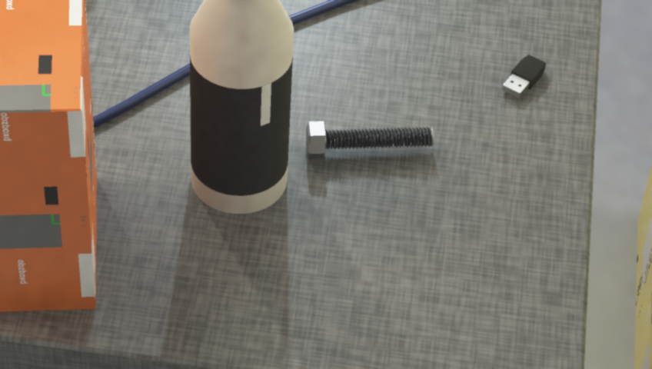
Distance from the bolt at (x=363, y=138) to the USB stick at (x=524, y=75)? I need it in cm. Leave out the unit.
11.5
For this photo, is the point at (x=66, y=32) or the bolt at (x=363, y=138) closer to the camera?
point at (x=66, y=32)
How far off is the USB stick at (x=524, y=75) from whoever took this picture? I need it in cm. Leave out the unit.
112.1
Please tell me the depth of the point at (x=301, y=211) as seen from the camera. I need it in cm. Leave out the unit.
105.1
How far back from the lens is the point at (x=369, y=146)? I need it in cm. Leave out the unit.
107.7
